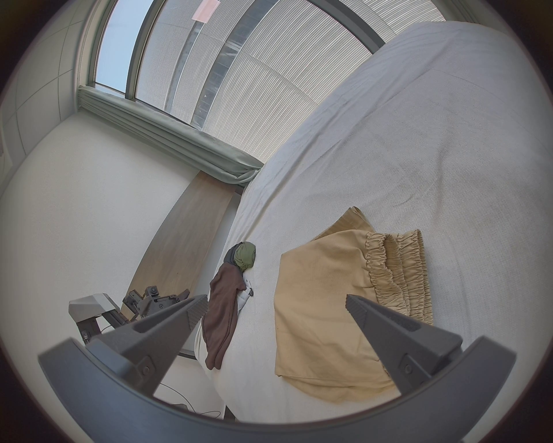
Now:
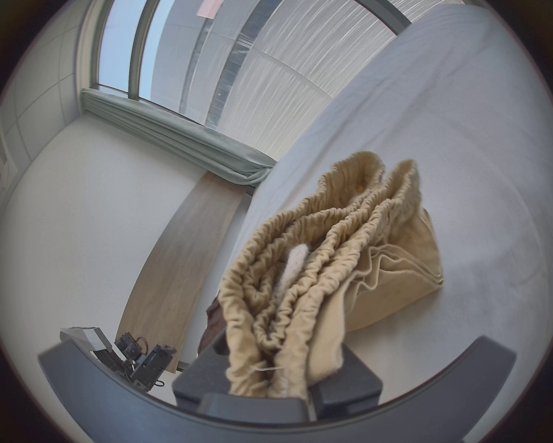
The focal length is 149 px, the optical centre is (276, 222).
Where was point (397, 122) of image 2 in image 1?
[347, 136]
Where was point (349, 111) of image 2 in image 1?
[322, 125]
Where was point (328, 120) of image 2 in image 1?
[307, 131]
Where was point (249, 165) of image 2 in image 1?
[239, 167]
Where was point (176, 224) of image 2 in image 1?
[173, 218]
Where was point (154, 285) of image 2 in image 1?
[154, 273]
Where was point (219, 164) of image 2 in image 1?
[211, 164]
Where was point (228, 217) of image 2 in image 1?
[220, 212]
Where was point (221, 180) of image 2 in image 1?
[213, 179]
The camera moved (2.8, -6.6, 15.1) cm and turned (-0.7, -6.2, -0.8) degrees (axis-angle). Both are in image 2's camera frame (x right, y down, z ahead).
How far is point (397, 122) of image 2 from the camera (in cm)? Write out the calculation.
Same point in image 1: (347, 136)
Lens distortion: too large to triangulate
Estimated depth ≈ 19.3 cm
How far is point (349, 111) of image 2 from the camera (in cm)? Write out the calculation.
Same point in image 1: (322, 125)
Lens distortion: too large to triangulate
Estimated depth ≈ 39.4 cm
